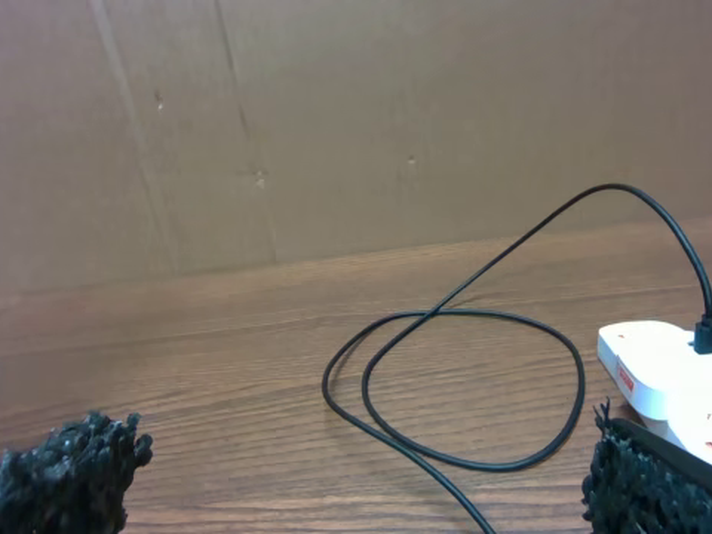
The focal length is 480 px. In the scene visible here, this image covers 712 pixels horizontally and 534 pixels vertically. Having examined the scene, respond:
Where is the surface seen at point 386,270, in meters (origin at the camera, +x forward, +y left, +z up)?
(0.582, -0.037, -0.004)

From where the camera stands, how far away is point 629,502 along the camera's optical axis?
8.2 cm

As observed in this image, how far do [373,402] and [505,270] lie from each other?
0.243m

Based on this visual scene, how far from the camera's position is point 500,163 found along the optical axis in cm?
58.2

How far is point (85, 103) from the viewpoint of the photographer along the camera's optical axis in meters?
0.581

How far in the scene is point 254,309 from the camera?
54.5cm

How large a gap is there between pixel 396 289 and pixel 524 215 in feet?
0.672

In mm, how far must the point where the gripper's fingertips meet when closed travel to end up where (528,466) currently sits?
251

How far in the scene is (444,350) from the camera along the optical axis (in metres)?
0.422

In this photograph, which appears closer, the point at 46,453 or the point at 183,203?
the point at 46,453

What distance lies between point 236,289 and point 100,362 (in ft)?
0.557

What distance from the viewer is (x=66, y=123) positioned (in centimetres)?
59.2

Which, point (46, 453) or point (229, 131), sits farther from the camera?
point (229, 131)

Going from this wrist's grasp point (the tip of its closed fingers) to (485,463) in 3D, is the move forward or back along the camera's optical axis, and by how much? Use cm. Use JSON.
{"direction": "forward", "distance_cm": 21.2}

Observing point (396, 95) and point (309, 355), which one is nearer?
point (309, 355)

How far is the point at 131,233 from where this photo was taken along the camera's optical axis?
2.133 feet

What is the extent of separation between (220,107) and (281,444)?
1.320ft

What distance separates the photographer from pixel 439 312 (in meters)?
0.479

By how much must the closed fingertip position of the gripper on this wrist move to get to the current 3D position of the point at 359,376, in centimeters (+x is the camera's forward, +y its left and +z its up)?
(31.6, -0.1, -5.8)

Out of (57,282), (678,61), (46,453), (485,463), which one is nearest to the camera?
(46,453)

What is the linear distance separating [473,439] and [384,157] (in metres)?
0.365

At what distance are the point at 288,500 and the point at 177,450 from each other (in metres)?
0.108

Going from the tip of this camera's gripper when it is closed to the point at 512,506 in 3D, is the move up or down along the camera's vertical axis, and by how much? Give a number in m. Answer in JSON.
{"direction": "down", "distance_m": 0.106}

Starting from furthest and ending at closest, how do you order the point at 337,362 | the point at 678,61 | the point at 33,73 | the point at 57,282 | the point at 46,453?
the point at 57,282, the point at 33,73, the point at 678,61, the point at 337,362, the point at 46,453

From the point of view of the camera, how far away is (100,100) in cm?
57.8

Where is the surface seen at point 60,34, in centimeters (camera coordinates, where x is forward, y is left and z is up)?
(55.0, 33.7, 26.5)

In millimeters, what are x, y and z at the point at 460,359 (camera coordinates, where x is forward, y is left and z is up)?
(408, -89, -79)
